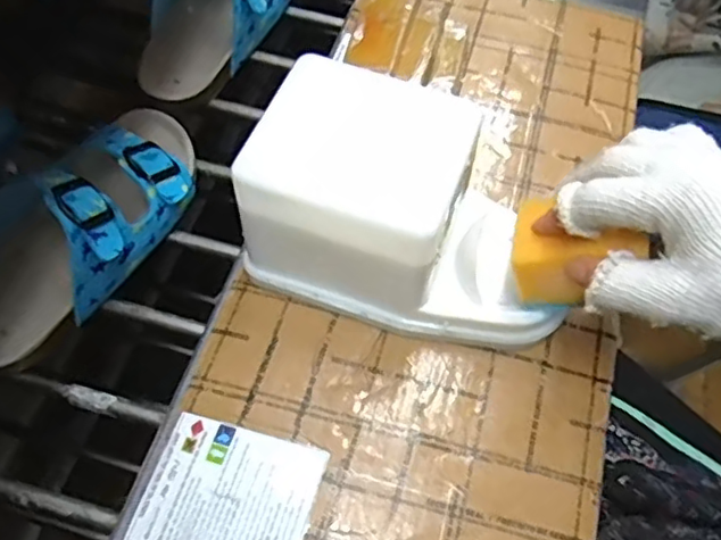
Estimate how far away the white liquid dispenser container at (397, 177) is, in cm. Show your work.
Endpoints: (239, 215), (566, 309)
Actual size ≈ 19.2 cm
Size in pixels = sqrt((566 - 239)^2 + (309 - 215)^2) = 340 px
Focal length ≈ 690 px
Depth = focal length * actual size / size in pixels = 690 * 19.2 / 340 = 39.0 cm
